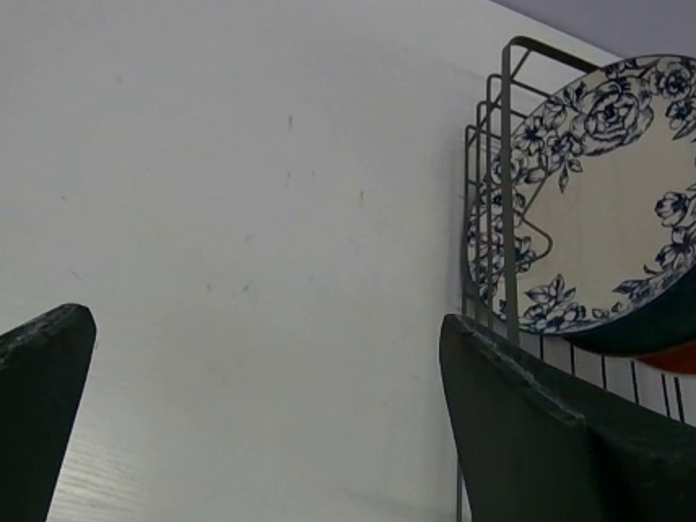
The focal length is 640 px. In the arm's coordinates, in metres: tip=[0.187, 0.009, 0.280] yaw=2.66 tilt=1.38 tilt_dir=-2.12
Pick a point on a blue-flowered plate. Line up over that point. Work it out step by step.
Blue-flowered plate: pixel (630, 165)
Going straight down, the gripper lands at: (123, 484)
Gap right in the picture: about 0.300 m
Gap up in the picture: about 0.209 m
Picture right, in the arm's axes = (cos(yaw), sin(yaw)) = (cos(2.66), sin(2.66)) = (-0.886, 0.463)
Picture up, in the arm's axes = (-sin(yaw), cos(yaw)) = (-0.463, -0.886)
Move = gap right * picture right + gap up * picture up = 0.300 * (-0.886, 0.463) + 0.209 * (-0.463, -0.886) = (-0.363, -0.046) m
Target = tip + move = (0.187, 0.009) + (-0.363, -0.046) = (-0.176, -0.037) m
Distance to move = sqrt((-0.363)^2 + (-0.046)^2) = 0.366 m
Lined up before the move (within 0.02 m)? 0.366 >= 0.02, so no
